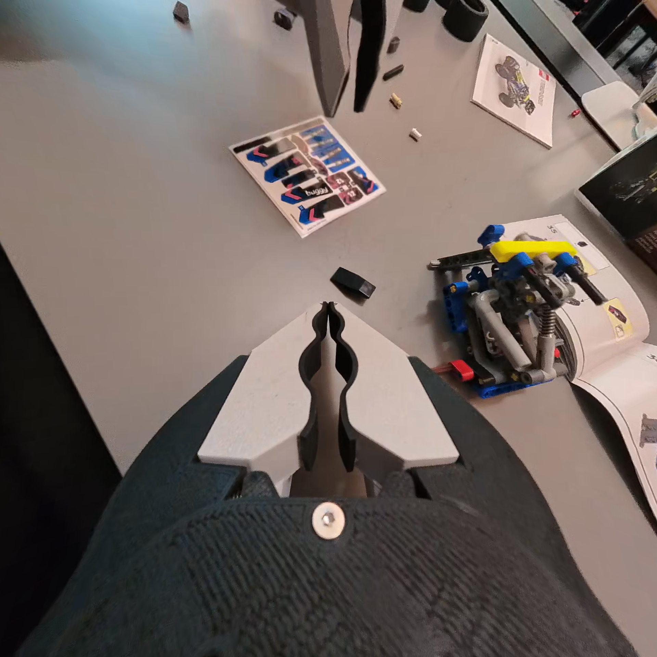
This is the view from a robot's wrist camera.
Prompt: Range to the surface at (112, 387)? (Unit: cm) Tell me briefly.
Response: Depth: 13 centimetres.

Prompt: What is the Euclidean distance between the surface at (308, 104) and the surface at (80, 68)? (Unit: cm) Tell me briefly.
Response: Best guess: 14 centimetres.

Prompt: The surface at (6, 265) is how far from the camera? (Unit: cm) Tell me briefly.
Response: It's about 13 centimetres away.

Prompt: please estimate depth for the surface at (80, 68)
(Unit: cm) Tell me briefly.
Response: Around 17 centimetres.

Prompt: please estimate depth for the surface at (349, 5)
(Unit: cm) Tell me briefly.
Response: About 13 centimetres from the camera.

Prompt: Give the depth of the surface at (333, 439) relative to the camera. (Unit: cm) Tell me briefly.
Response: Looks like 15 centimetres.

